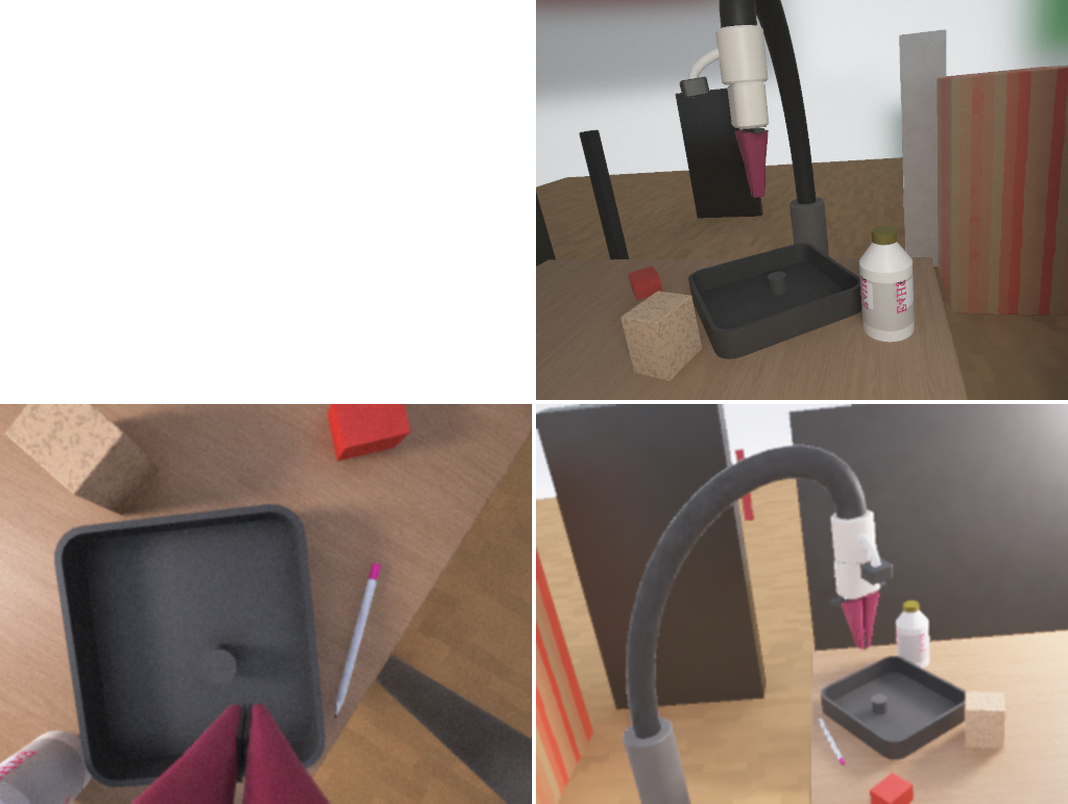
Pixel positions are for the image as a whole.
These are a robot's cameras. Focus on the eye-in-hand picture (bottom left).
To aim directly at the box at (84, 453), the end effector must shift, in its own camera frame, up.
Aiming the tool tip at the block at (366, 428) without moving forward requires 0.09 meters to the right and 0.18 meters up.
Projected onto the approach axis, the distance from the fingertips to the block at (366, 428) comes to 0.12 meters.
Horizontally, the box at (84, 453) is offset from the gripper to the left.
